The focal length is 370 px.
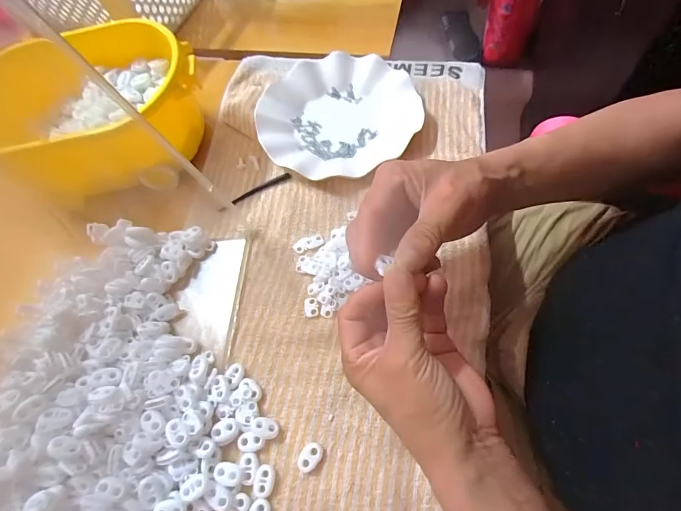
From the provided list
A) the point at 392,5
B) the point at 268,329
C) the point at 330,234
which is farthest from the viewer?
the point at 392,5

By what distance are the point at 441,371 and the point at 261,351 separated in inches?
6.88

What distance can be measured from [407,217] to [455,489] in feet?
0.558

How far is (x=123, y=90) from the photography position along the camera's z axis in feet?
1.373

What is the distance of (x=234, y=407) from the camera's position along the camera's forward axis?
0.311 metres

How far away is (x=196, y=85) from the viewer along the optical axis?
381 mm

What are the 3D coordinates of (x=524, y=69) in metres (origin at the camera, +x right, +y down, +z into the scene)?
(0.585, -0.591, 1.183)

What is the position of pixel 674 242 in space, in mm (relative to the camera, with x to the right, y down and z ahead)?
(315, -12, 352)

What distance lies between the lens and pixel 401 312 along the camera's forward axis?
232 millimetres

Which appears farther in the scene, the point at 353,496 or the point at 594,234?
the point at 594,234

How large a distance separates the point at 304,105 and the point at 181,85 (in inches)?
5.88

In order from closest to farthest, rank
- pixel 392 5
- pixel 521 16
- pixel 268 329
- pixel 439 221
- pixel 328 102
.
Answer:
1. pixel 439 221
2. pixel 268 329
3. pixel 328 102
4. pixel 392 5
5. pixel 521 16

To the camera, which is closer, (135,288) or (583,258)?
(135,288)

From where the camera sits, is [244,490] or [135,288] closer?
[244,490]

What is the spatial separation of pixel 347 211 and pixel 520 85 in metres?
1.143

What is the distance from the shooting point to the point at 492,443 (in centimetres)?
22.8

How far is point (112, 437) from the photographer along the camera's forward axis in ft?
0.966

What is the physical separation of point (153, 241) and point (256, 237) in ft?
0.336

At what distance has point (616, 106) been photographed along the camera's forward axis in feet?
1.085

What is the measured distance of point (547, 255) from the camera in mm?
405

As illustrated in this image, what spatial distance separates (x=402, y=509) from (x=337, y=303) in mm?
167

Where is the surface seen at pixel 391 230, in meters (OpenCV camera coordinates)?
(0.036, -0.017, 0.260)

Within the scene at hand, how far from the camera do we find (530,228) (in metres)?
0.410
